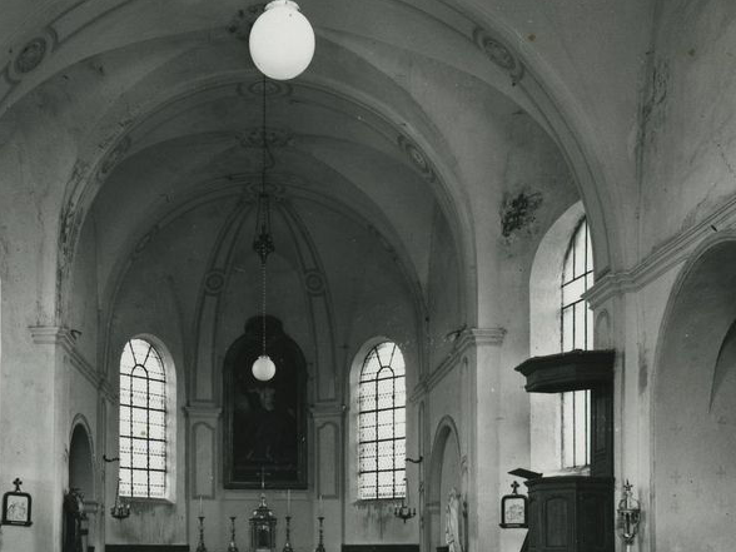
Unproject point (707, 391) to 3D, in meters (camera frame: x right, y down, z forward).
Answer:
(3.26, 1.11, 12.18)

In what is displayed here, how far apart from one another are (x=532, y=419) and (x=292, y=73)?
10.2 meters

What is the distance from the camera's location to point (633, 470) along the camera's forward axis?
12655mm

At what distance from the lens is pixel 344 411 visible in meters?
25.1

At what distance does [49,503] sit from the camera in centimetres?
1681

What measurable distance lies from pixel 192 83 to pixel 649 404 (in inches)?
310

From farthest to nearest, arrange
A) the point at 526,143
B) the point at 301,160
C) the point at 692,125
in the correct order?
the point at 301,160
the point at 526,143
the point at 692,125

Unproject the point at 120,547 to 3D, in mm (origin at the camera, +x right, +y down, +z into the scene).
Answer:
(-4571, 5032, 22515)

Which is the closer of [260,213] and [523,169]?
[523,169]

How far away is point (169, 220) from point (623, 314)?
38.3 ft

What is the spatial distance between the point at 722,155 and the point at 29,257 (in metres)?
9.87

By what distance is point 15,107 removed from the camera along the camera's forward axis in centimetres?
1610

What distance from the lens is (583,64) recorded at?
13.0 m

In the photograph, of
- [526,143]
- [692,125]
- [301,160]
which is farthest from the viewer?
[301,160]

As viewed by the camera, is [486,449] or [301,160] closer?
[486,449]

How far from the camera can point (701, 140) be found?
36.9ft

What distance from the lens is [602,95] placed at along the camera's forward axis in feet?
43.0

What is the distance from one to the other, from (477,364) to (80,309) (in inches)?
253

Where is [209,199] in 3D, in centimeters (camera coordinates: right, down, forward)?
(-291, -141, 2272)

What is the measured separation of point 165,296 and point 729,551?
574 inches

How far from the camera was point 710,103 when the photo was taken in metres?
11.1

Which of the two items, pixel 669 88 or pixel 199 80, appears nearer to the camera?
pixel 669 88

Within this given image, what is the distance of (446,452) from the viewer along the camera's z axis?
818 inches
